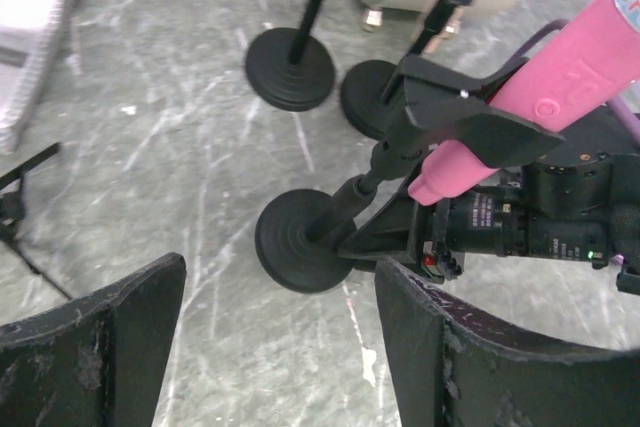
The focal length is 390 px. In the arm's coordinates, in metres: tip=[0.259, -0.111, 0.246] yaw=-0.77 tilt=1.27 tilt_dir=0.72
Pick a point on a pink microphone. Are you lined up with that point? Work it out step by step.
Pink microphone: pixel (611, 46)
Going straight down, the gripper lands at: (223, 322)
Gap right in the image ~ 0.105 m
Gap up in the image ~ 0.070 m
Image right, in the arm's axes = (cos(yaw), sin(yaw)) = (cos(-0.77), sin(-0.77)) = (0.718, -0.696)
Image up, in the arm's axes = (-sin(yaw), cos(yaw)) = (0.696, 0.718)
Move = gap right * image right + gap up * image up = 0.105 * (0.718, -0.696) + 0.070 * (0.696, 0.718) = (0.124, -0.023) m
Goal = tip + move = (0.259, -0.111) + (0.124, -0.023) = (0.383, -0.134) m
Length of the move = sqrt(0.124**2 + (-0.023)**2) = 0.126 m
Lined up (within 0.02 m)? 0.126 >= 0.02, so no
